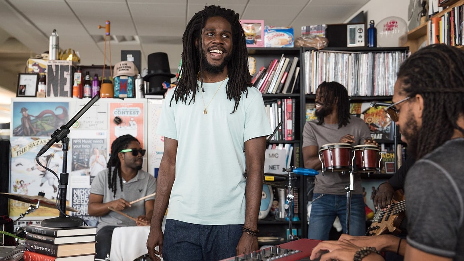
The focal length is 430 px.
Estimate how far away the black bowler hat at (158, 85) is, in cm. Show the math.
Edge pixels: (143, 79), (171, 79)
True size ≈ 26.1 cm
Size in the image = 171 − 143 = 28 px
Depth = focal length × true size ÷ size in the image = 430 × 26.1 ÷ 28 = 400.8 cm
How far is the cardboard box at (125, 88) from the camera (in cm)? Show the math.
Edge pixels: (124, 75), (124, 97)
True size ≈ 21.3 cm
Size in the image = 97 − 75 = 22 px
Depth = focal length × true size ÷ size in the image = 430 × 21.3 ÷ 22 = 416.3 cm
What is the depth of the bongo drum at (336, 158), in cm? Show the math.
Edge pixels: (319, 155), (354, 155)
True size ≈ 24.4 cm
Size in the image = 354 − 319 = 35 px
Depth = focal length × true size ÷ size in the image = 430 × 24.4 ÷ 35 = 299.8 cm
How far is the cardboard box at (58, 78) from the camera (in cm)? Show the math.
Edge pixels: (60, 60), (60, 97)
True size ≈ 34.8 cm
Size in the image = 97 − 60 = 37 px
Depth = focal length × true size ÷ size in the image = 430 × 34.8 ÷ 37 = 404.4 cm
